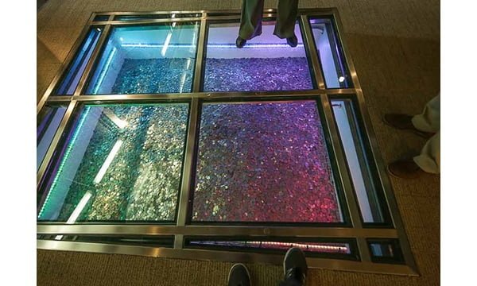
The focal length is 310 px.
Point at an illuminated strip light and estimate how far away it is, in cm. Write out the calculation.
Pixel: (208, 45)
Opposite edges: (121, 45), (302, 45)
Size in the image = 302 − 121 = 181 px
True size ≈ 137.4 cm
Depth = focal length × true size ÷ size in the image = 310 × 137.4 ÷ 181 = 235.3 cm
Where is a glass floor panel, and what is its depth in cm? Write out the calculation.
Pixel: (264, 165)
Opposite edges: (199, 151), (332, 179)
Size in the image = √((332 − 199)² + (179 − 151)²) = 136 px
True size ≈ 77.7 cm
Depth = focal length × true size ÷ size in the image = 310 × 77.7 ÷ 136 = 177.1 cm
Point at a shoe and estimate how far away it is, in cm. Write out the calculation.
Pixel: (405, 124)
Opposite edges: (384, 115), (432, 136)
Size in the image = √((432 − 384)² + (136 − 115)²) = 52 px
True size ≈ 29.0 cm
Depth = focal length × true size ÷ size in the image = 310 × 29.0 ÷ 52 = 172.9 cm
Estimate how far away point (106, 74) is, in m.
2.213
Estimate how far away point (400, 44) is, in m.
2.136
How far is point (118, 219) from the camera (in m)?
1.613
